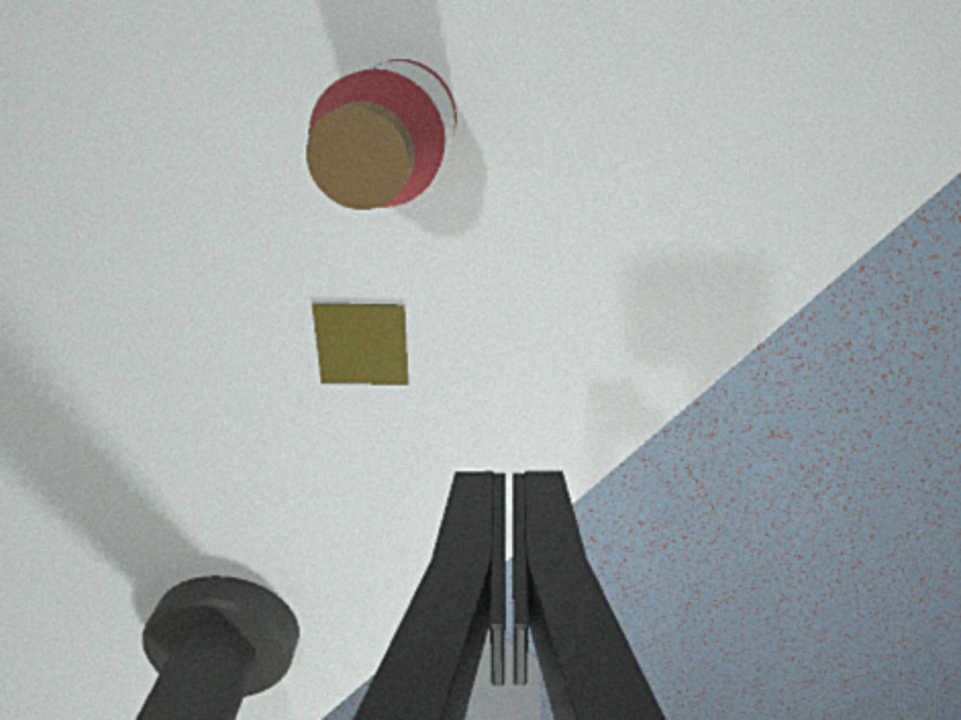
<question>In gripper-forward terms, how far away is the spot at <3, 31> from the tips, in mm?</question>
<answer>208 mm in the pointing direction.</answer>
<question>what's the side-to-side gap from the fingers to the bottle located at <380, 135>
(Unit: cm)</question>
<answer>Approximately 3.7 cm left.</answer>
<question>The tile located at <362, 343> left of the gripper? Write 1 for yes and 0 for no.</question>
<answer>1</answer>
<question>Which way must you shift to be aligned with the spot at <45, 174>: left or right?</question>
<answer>Left, that's it.</answer>
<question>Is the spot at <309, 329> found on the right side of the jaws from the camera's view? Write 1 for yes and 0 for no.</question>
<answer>0</answer>
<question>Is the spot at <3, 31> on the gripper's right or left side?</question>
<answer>Confirmed: left.</answer>
